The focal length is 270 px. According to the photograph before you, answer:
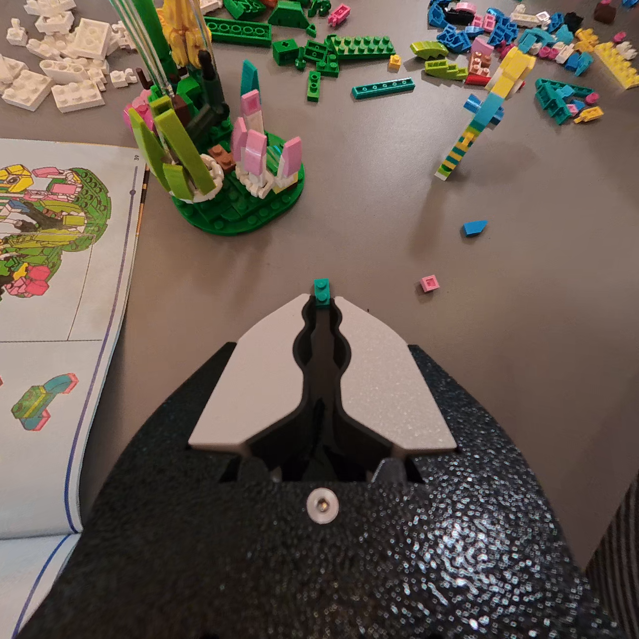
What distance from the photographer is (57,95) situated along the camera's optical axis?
157 millimetres

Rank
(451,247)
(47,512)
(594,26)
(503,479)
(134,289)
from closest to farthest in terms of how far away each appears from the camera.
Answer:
(503,479) → (47,512) → (134,289) → (451,247) → (594,26)

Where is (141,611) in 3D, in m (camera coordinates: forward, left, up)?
(0.038, 0.025, -0.041)

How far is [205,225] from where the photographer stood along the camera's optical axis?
0.147 meters

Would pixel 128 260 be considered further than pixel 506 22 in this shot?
No

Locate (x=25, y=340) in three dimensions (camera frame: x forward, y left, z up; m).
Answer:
(0.120, 0.132, -0.009)

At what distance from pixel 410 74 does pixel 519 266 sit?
0.541ft

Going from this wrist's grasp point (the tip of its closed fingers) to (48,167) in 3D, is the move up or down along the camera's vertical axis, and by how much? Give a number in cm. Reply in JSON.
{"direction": "up", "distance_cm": 7.4}

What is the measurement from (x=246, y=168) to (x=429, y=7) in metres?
0.249

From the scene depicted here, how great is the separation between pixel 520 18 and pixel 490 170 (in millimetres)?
165

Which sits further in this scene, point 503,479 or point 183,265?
point 183,265

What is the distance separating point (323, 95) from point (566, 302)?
0.685ft

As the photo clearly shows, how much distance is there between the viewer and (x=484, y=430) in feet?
0.220

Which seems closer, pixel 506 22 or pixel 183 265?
pixel 183 265

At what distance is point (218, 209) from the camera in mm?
147

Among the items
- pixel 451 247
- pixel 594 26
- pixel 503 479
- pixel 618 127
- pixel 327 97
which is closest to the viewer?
pixel 503 479

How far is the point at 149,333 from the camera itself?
132 millimetres

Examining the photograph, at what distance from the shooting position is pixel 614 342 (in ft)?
0.527

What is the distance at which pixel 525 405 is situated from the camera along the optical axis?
0.144m

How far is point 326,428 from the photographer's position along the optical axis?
0.130 metres

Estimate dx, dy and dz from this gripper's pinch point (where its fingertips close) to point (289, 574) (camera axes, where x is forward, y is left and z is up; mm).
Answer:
(-102, 5, -49)

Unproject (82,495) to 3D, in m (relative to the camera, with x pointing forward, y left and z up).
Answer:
(0.112, 0.099, -0.073)

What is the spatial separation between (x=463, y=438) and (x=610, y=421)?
0.497ft

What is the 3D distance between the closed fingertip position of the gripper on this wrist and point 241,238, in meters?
0.058

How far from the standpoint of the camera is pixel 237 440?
0.064 metres

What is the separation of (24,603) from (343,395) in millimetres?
129

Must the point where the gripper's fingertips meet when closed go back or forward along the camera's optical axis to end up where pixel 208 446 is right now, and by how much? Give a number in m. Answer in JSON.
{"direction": "back", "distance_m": 0.081}
